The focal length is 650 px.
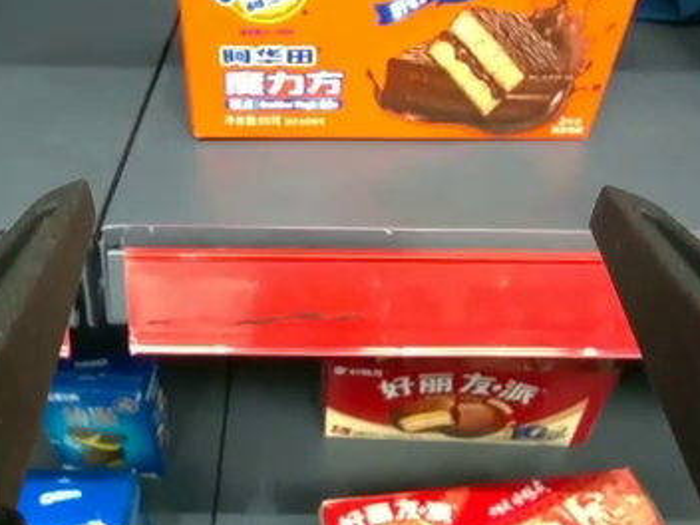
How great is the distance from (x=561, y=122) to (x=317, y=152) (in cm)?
11.5

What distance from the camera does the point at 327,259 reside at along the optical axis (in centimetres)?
24.7

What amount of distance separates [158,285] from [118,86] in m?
0.135

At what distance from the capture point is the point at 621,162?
0.984 feet

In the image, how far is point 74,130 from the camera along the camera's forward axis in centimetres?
29.2

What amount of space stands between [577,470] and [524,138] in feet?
1.459

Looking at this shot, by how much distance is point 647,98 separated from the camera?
13.58 inches

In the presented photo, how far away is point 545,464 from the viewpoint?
2.131ft

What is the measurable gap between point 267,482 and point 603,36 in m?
0.487

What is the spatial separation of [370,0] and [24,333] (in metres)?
0.204

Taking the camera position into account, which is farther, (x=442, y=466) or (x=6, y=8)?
(x=442, y=466)

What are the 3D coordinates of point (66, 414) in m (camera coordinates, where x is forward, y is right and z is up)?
(0.543, -0.241, -0.129)

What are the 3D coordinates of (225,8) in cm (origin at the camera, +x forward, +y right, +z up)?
(24.3, -4.8, 9.8)

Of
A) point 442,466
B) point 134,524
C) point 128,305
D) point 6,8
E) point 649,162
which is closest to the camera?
point 128,305

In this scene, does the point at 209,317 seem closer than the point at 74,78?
Yes

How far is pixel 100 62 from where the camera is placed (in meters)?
0.343

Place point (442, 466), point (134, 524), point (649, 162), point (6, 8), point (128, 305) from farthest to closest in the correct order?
point (442, 466)
point (134, 524)
point (6, 8)
point (649, 162)
point (128, 305)

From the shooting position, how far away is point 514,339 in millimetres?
262

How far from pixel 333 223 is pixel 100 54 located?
0.192 metres

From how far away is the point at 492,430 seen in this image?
652 mm

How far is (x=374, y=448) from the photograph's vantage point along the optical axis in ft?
2.126

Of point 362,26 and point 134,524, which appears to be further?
point 134,524

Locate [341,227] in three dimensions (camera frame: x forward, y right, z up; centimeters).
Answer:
(25.4, -0.4, 1.4)
